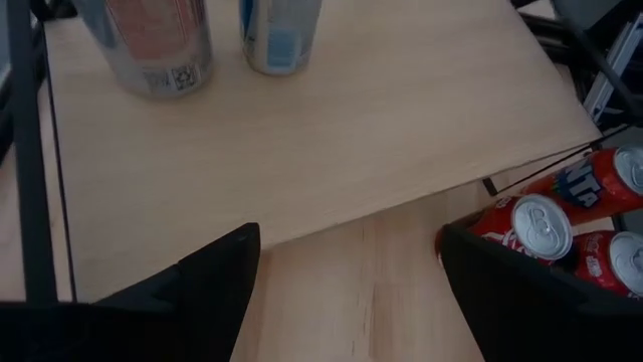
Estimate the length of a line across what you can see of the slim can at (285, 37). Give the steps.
Physical size ≈ 4.8 cm
Opposite edges: (241, 37), (312, 37)
Apparent size = 312 - 241 = 71 px
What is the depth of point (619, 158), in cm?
31.2
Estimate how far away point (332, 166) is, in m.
0.221
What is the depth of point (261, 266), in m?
0.329
